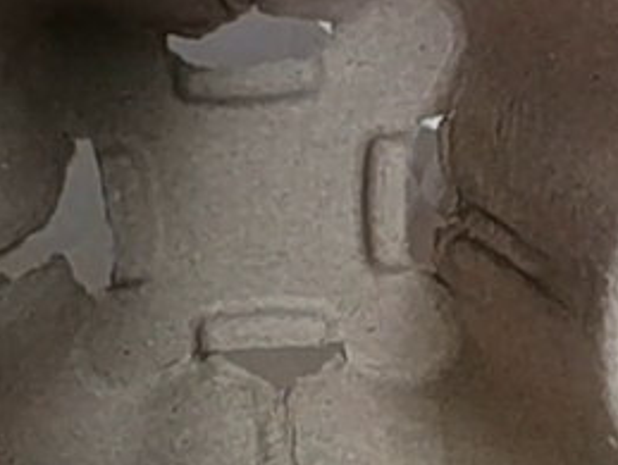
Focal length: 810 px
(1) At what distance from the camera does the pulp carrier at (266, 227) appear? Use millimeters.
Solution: 109 mm or so.
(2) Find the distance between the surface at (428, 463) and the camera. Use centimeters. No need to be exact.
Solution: The depth is 10 cm.
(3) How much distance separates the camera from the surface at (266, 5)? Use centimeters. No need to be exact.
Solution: It's roughly 9 cm from the lens.
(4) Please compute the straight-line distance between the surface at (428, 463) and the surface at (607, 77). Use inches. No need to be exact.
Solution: I get 2 in.
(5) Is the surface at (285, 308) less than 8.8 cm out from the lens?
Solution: no
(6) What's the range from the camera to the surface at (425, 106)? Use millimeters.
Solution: The depth is 103 mm.
